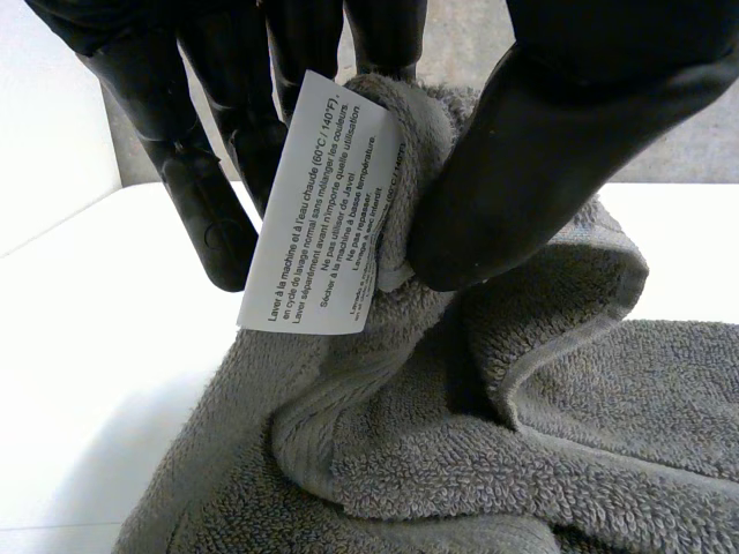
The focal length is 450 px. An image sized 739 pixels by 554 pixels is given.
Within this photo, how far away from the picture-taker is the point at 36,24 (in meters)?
0.469

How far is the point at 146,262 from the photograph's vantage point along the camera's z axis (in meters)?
0.409

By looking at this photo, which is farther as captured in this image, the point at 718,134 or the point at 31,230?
the point at 718,134

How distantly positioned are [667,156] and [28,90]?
2.719ft

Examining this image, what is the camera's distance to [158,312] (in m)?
0.341

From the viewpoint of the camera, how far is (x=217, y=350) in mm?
304

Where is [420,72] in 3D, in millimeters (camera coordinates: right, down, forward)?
(67, -278, 601)

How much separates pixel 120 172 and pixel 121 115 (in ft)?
0.246

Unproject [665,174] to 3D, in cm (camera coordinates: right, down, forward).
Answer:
(45.4, -16.3, 69.1)

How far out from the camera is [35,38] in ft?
1.529

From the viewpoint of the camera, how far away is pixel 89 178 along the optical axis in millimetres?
551

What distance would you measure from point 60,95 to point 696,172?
872 millimetres

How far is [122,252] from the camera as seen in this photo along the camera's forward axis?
42.6cm

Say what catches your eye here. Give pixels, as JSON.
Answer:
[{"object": "care label", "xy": [318, 221]}]

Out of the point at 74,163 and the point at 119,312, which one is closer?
the point at 119,312

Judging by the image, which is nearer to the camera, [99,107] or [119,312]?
[119,312]

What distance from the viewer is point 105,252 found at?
42.5 cm

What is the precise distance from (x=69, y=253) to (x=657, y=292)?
535 mm
